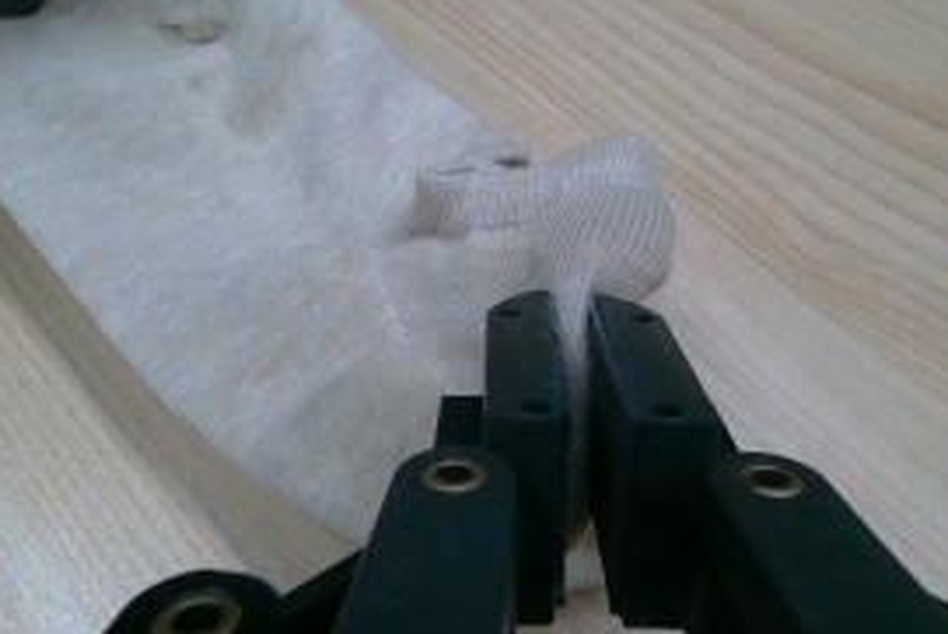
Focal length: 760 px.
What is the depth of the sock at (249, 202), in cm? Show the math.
Real size ≈ 8.2 cm
Edge pixels: (131, 361), (374, 36)
Size in the image = √((374 − 131)² + (361 − 36)²) = 406 px
Distance = focal length × real size ÷ size in the image = 760 × 8.2 ÷ 406 = 15.3 cm
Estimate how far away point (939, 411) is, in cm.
15.1
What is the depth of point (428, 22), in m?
0.212
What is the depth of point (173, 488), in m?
0.138
